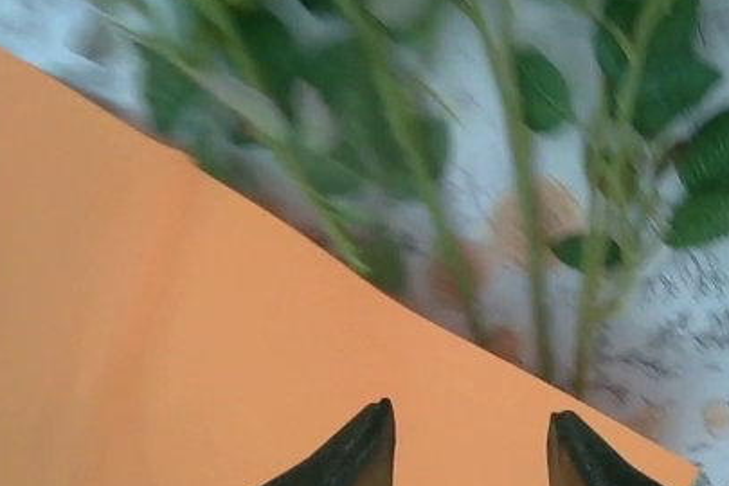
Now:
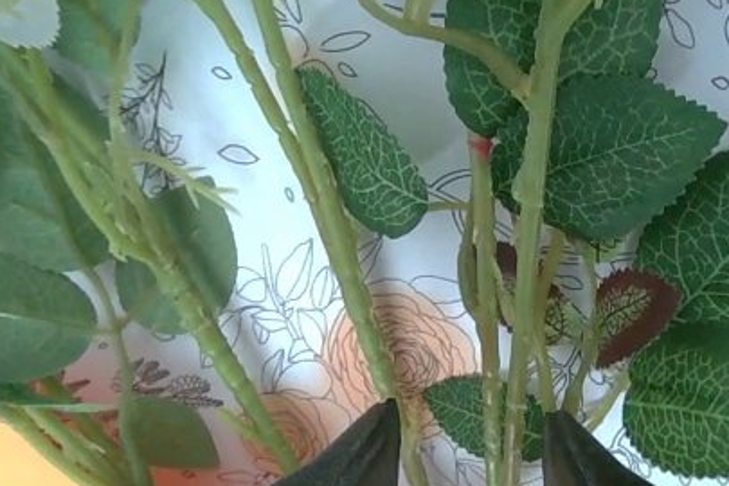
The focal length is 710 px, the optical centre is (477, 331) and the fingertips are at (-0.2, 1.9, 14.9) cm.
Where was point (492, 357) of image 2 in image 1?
[591, 217]
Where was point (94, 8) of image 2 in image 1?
[417, 11]
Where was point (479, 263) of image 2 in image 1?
[593, 156]
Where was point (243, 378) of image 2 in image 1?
[442, 225]
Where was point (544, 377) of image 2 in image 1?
[621, 226]
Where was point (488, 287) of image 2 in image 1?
[596, 168]
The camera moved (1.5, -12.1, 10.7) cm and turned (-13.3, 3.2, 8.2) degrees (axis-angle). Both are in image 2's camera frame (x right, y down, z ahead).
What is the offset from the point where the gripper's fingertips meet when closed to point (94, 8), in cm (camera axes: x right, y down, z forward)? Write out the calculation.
Match in image 1: (417, 11)
Lens distortion: small
Corrected for the turn = (417, 11) rotated by (13.3, -3.2, -8.2) degrees = (299, -201)
Shift in y = -201 - 8 = -209 px
Pixels from centre = -201 - 331 = -532 px
Depth = (focal length × move down - pixels from centre × move ahead) / shift = (710 × (-12.1) - (-532) × 10.7) / (-209) = (-8591 - (-5692.4)) / (-209) = -2898.6 / (-209) = 13.9 cm
Right of the camera = (x - centre x) × depth / focal length = (94 - 477) × 13.9 / 710 = -7.5 cm
Down from the camera = (y - centre y) × depth / focal length = (8 - 331) × 13.9 / 710 = -6.3 cm
From the fingertips = (right, down, depth) - fingertips = (-7.5, -6.3, 13.9) - (-0.2, 1.9, 14.9) = (-7.3, -8.2, -1.0) cm
Between the fingers? no
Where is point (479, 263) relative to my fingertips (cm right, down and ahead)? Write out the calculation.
Match in image 1: (593, 156)
Lens distortion: small
Corrected for the turn = (593, 156) rotated by (13.3, -3.2, -8.2) degrees = (521, -44)
Shift in y = -44 - 263 = -307 px
Pixels from centre = -44 - 331 = -375 px
Depth = (focal length × move down - pixels from centre × move ahead) / shift = (710 × (-12.1) - (-375) × 10.7) / (-307) = (-8591 - (-4012.5)) / (-307) = -4578.5 / (-307) = 14.9 cm
Right of the camera = (x - centre x) × depth / focal length = (479 - 477) × 14.9 / 710 = 0.0 cm
Down from the camera = (y - centre y) × depth / focal length = (263 - 331) × 14.9 / 710 = -1.4 cm
From the fingertips = (right, down, depth) - fingertips = (0.0, -1.4, 14.9) - (-0.2, 1.9, 14.9) = (0.2, -3.3, 0.0) cm
Between the fingers? no
